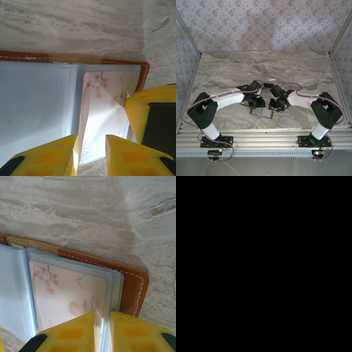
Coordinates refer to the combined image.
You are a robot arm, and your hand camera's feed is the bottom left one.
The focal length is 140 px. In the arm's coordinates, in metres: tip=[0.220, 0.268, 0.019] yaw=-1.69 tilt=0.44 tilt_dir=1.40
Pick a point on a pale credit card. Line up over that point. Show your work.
Pale credit card: pixel (67, 293)
Spot straight below the gripper: (104, 318)
Gap right in the picture ≈ -0.024 m
Gap up in the picture ≈ 0.016 m
Picture right, in the arm's axes = (cos(yaw), sin(yaw)) = (cos(-1.69), sin(-1.69)) = (-0.119, -0.993)
Picture up, in the arm's axes = (-sin(yaw), cos(yaw)) = (0.993, -0.119)
Move = gap right * picture right + gap up * picture up = -0.024 * (-0.119, -0.993) + 0.016 * (0.993, -0.119) = (0.019, 0.022) m
New position = tip + move = (0.220, 0.268) + (0.019, 0.022) = (0.239, 0.290) m
Distance to move = sqrt(0.019^2 + 0.022^2) = 0.029 m
Lined up to begin with (within 0.02 m)? 0.029 >= 0.02, so no
